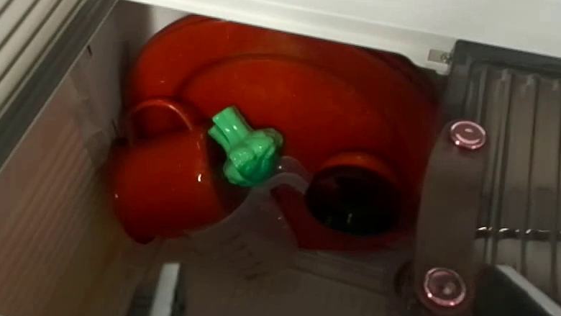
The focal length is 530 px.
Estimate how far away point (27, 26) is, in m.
0.257
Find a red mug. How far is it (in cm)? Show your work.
Position in the image: (175, 195)
Endpoints: (130, 109), (193, 229)
Apparent size = √((193 - 130)² + (229 - 109)²) = 136 px
Physical size ≈ 10.4 cm
Depth = focal length × physical size / apparent size = 530 × 10.4 / 136 = 40.5 cm
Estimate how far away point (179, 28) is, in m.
0.363
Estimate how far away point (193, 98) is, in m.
0.396
